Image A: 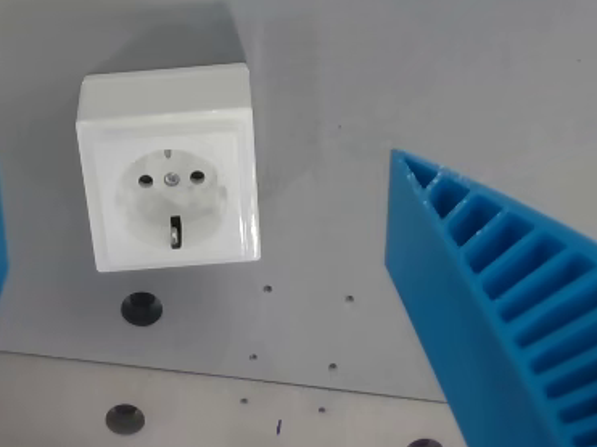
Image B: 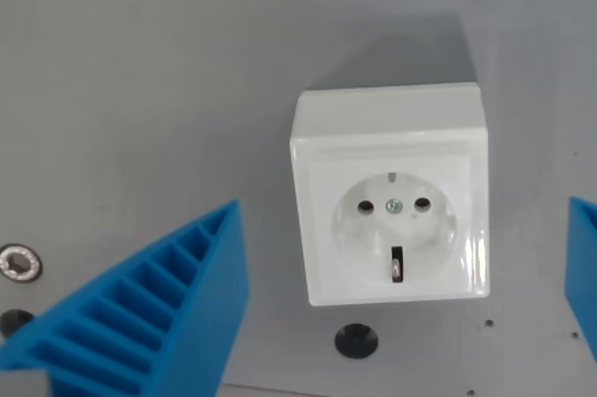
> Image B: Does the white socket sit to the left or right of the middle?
right
